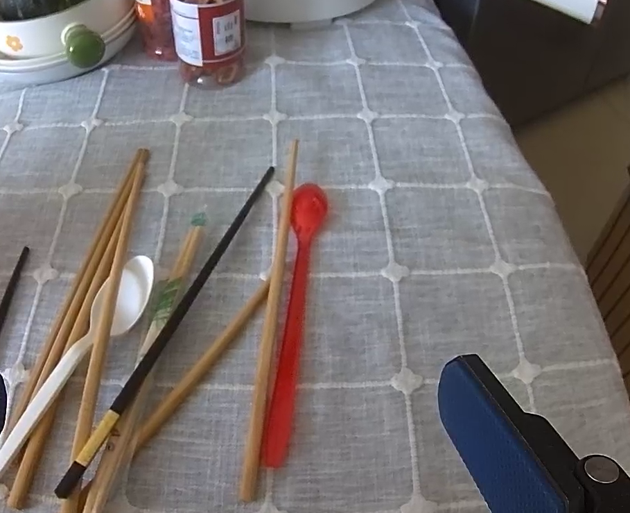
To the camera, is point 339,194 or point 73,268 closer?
point 73,268

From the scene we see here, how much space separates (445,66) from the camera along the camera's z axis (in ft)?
1.420

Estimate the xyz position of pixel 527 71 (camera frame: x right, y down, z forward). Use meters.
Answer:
(0.332, -0.268, 0.705)

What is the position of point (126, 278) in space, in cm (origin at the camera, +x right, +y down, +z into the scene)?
(-10.9, 1.4, 28.8)

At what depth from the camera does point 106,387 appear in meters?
0.258

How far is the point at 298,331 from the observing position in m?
0.284

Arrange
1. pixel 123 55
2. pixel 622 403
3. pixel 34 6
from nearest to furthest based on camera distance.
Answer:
pixel 622 403 → pixel 34 6 → pixel 123 55

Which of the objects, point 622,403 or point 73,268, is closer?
point 622,403

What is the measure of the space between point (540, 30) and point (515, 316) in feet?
1.768

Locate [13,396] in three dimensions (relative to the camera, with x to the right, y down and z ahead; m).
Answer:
(-0.165, 0.083, 0.248)

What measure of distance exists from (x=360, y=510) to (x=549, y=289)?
178 millimetres

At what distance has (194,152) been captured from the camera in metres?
0.362

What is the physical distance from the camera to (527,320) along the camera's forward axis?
0.295m

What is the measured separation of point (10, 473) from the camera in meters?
0.222

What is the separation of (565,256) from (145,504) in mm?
295

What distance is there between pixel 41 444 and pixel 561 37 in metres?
0.830

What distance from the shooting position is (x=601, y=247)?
23.81 inches

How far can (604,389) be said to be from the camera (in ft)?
0.879

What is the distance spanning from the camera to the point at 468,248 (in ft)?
1.069

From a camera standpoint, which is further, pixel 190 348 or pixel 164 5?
pixel 164 5

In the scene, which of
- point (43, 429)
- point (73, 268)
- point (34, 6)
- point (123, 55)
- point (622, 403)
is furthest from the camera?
point (123, 55)

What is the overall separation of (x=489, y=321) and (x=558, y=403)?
0.216ft

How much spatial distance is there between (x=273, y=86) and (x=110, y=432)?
0.294m
